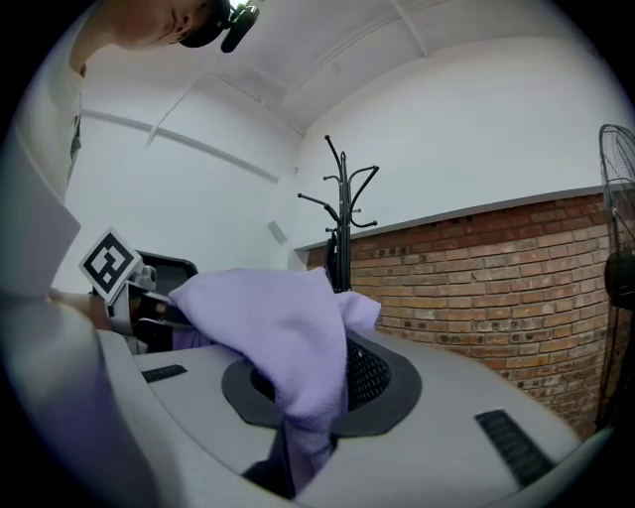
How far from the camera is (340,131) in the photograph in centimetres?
115.0

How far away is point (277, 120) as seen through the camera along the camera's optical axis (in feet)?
4.690

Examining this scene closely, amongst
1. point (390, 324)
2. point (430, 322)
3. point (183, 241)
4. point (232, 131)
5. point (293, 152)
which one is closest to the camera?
point (430, 322)

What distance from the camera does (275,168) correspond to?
4.518 ft

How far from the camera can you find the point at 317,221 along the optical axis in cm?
113.5

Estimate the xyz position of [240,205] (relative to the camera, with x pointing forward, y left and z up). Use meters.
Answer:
(1.152, 0.695, 0.399)

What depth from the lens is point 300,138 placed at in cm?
165.9

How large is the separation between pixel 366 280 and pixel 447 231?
540mm

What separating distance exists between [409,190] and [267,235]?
3.756 feet

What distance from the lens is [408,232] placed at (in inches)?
30.59

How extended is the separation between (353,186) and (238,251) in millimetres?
993

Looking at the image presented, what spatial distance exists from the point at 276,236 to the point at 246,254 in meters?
0.329

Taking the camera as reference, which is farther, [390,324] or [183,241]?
[183,241]

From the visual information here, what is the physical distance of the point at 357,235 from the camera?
0.914m

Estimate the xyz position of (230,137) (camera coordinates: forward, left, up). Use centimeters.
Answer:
(105.2, 84.7, 106.8)

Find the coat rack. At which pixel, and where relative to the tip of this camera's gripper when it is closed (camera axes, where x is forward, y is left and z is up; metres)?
(342, 223), offset (0.461, -0.086, 0.165)

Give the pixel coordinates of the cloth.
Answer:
[283,342]

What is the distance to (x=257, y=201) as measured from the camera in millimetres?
1267

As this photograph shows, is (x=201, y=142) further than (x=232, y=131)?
No
